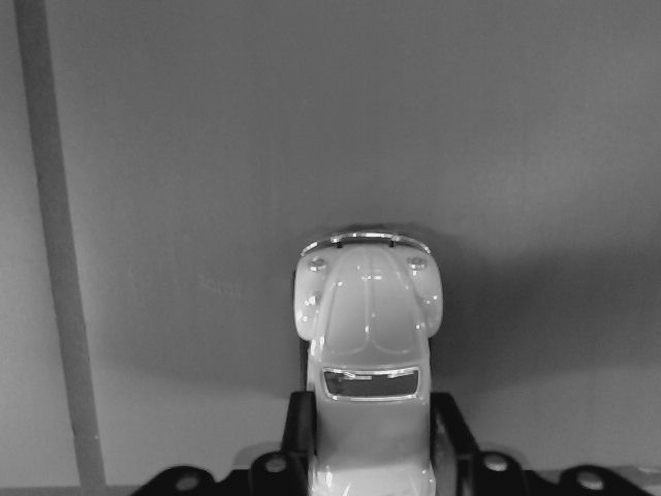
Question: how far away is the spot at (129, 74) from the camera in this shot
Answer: Around 0.154 m.

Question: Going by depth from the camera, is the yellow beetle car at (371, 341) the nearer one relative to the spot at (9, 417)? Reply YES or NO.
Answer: YES.

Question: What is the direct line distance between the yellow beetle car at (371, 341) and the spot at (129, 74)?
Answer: 0.114 m or so.

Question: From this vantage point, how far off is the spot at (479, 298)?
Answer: It's 0.169 m away.

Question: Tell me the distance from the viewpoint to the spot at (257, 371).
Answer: It's roughly 0.172 m from the lens.

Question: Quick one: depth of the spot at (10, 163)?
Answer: It's roughly 0.158 m from the lens.

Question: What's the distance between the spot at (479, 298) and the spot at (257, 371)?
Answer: Roughly 0.083 m.

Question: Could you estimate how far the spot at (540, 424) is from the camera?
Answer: Its depth is about 0.179 m.

